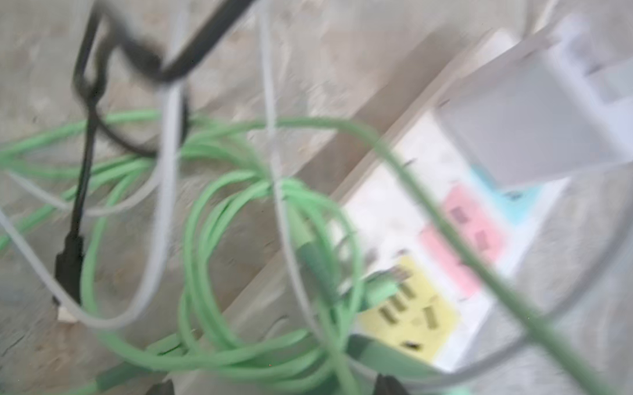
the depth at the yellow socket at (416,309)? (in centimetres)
Looks like 16 centimeters.
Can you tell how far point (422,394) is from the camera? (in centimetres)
About 11 centimeters.
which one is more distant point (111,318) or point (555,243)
Point (555,243) is the farther one.
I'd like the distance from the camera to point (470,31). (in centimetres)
It's 25 centimeters away.
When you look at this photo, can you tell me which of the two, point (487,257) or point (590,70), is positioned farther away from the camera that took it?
That's point (487,257).
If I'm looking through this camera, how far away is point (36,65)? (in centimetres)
Approximately 15 centimeters.
